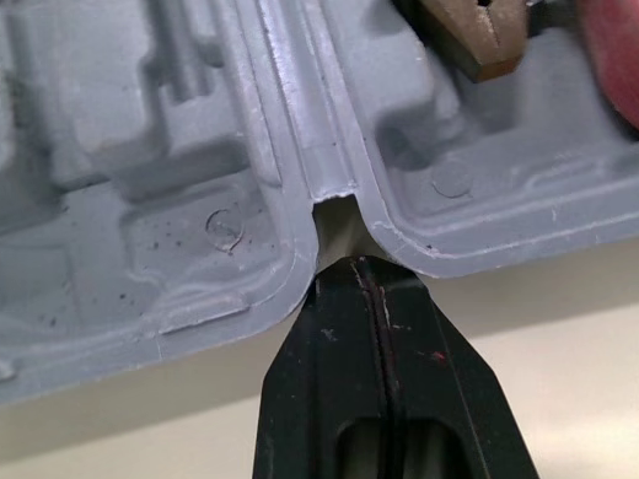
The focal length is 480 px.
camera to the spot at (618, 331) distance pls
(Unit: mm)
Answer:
Around 96 mm.
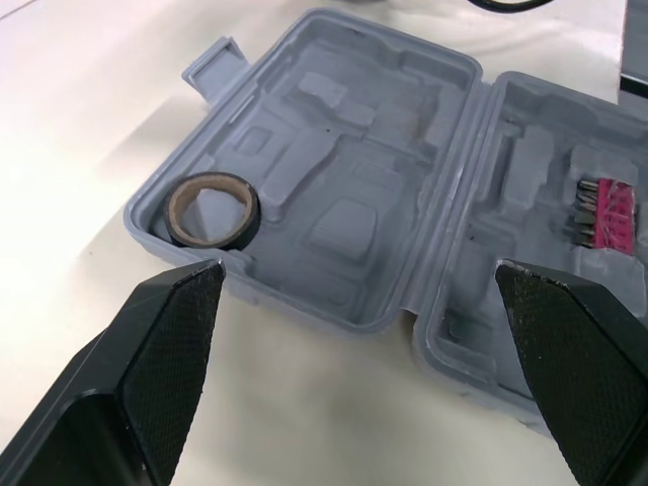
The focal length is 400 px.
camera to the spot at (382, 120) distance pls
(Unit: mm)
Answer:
Around 227 mm.
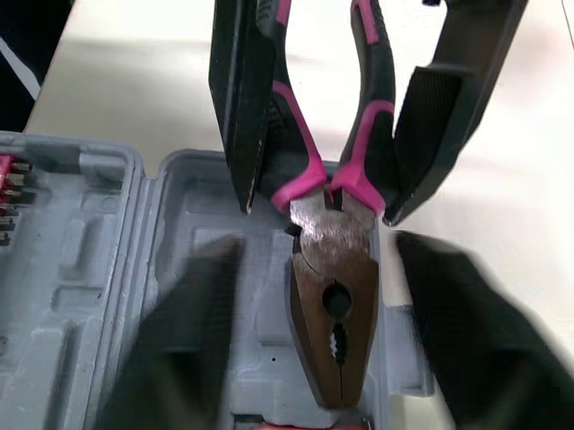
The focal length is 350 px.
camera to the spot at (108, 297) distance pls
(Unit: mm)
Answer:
Around 162 mm.
